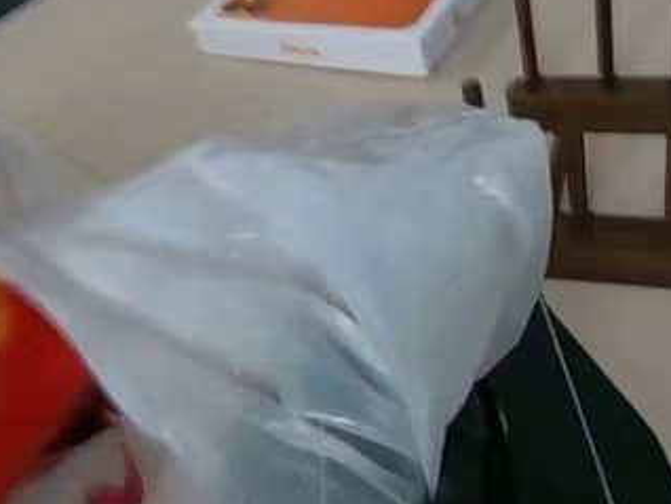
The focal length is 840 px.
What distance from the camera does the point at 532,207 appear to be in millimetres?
77

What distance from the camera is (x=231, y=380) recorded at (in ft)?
0.214

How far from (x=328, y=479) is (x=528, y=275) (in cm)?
2.5

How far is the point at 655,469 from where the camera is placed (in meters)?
0.067

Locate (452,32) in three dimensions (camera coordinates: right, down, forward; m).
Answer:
(0.065, -0.123, 0.458)

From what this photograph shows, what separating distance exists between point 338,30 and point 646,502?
1.424 feet

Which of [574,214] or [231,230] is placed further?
[574,214]

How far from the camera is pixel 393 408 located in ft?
0.212

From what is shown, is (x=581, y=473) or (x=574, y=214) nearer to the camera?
(x=581, y=473)

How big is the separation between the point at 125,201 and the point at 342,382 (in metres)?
0.039

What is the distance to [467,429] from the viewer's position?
2.63 inches

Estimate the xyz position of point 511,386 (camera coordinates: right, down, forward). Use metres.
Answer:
(0.014, 0.011, 0.067)

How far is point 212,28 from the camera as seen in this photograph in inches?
20.67

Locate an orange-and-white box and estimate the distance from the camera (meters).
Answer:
(340,13), 0.483 meters

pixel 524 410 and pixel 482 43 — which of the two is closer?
pixel 524 410

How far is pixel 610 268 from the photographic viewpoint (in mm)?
327

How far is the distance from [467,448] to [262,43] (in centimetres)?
46.8

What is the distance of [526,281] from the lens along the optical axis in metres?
0.072
